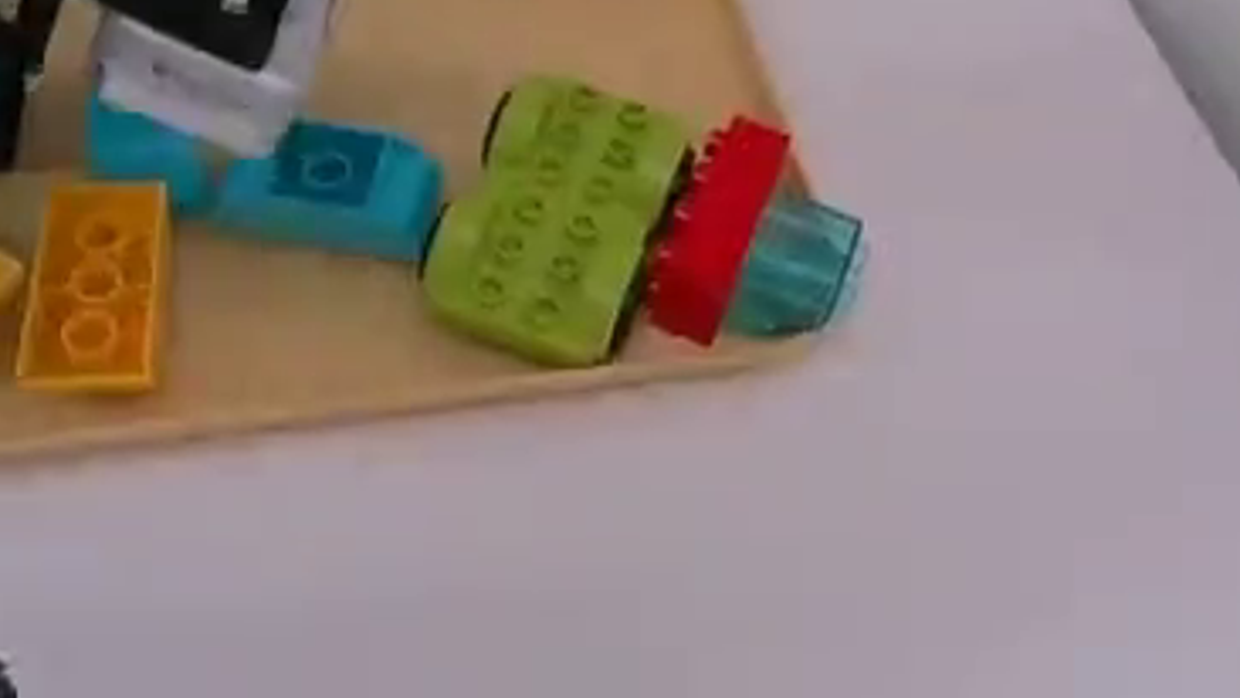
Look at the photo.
Could you tell me the width of the orange brick, in inches? 1.4 in
the depth at the orange brick, in inches? 14.1 in
